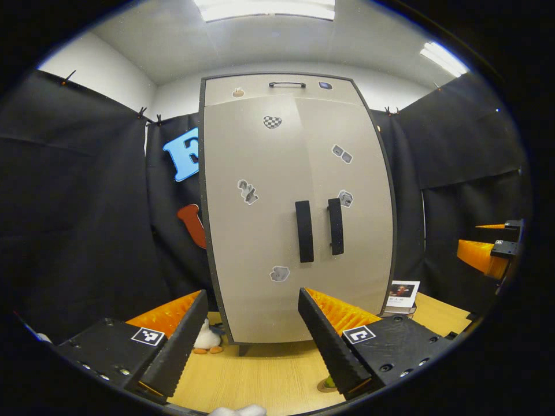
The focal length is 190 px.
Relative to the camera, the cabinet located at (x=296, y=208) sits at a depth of 17 in.
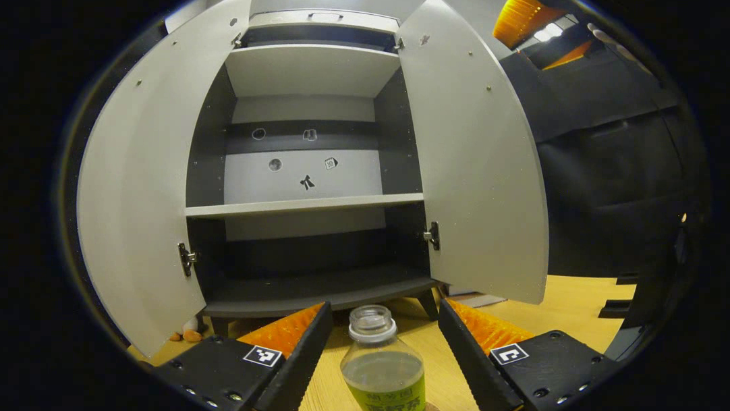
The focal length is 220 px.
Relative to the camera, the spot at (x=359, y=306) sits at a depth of 13 in.
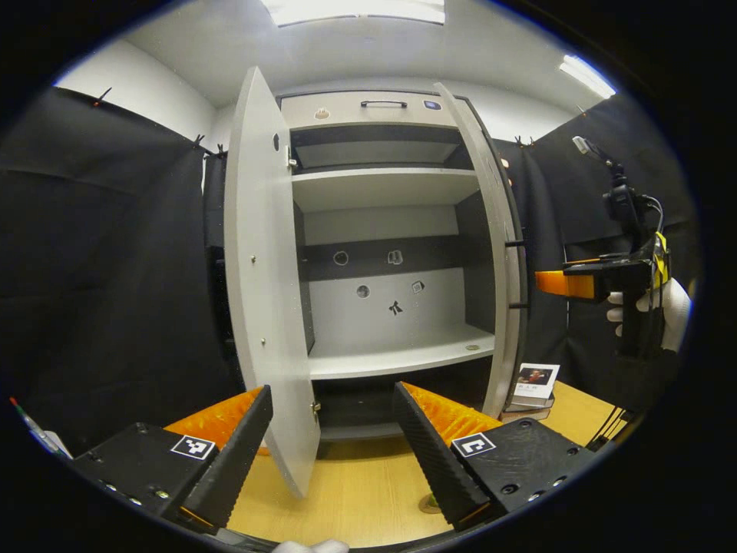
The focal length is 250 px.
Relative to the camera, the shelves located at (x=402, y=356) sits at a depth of 21 in.
